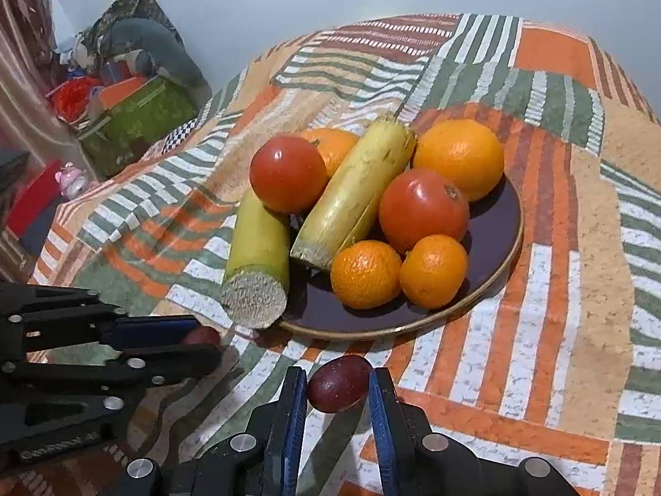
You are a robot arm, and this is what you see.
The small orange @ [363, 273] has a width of 34 mm.
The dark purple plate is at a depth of 181 mm.
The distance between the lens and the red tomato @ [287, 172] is 172 mm.
